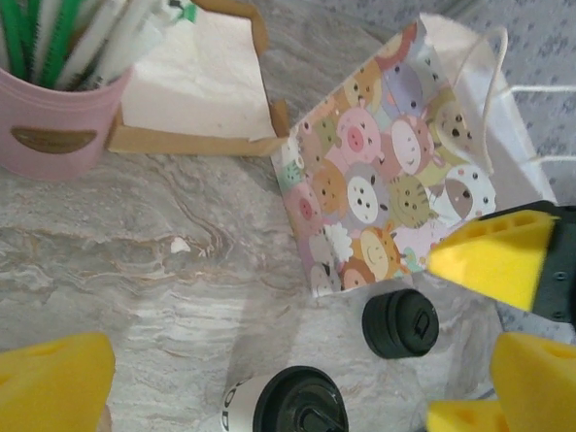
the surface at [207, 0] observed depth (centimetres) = 50.2
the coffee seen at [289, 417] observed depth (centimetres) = 30.0
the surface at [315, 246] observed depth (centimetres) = 48.1
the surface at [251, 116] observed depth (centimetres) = 49.4
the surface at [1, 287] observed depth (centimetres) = 32.7
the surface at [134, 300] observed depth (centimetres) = 38.1
